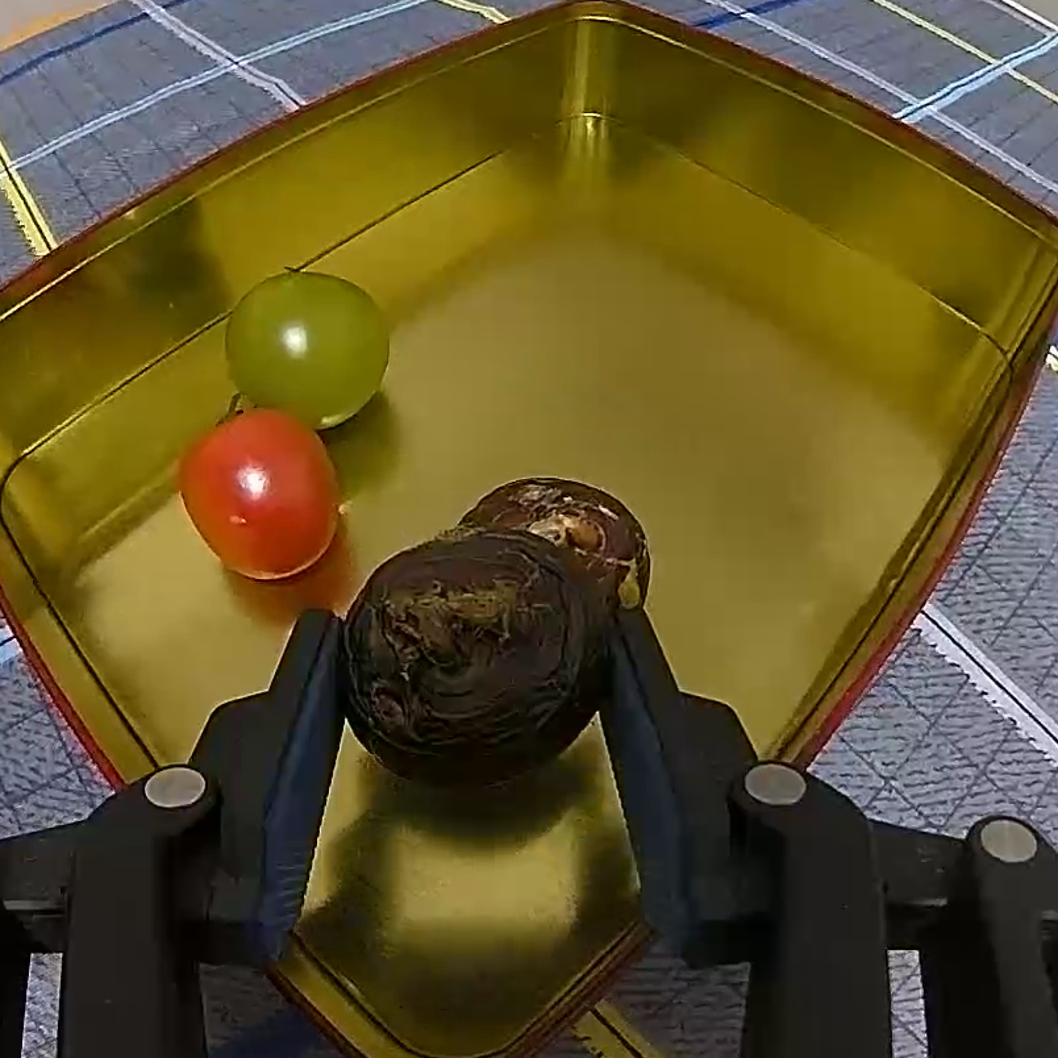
- teleop here, will the dark brown wrinkled round fruit at x=477, y=632 fit between the pads at 2.2 centimeters open? Return JSON.
- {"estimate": false}
- How far do you reckon the gold tin tray at x=659, y=269 is from the dark brown wrinkled round fruit at x=477, y=632, in cm? Round it. Return JSON.
- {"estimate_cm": 15}
- Can I get the width of the red tomato at x=258, y=477, in cm? Round it. Return JSON.
- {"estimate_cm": 3}
- Distance from camera: which is greater, the gold tin tray or the dark brown wrinkled round fruit at x=477, y=632? Return JSON.
- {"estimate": "gold tin tray"}
- How far from the camera would you say the red tomato at x=258, y=477 is, in cm? Round it. Return JSON.
- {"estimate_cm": 15}
- What's the straight distance from the green tomato at x=302, y=334 over to the red tomato at x=258, y=477, in cm? Round it. Return JSON.
- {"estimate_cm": 3}
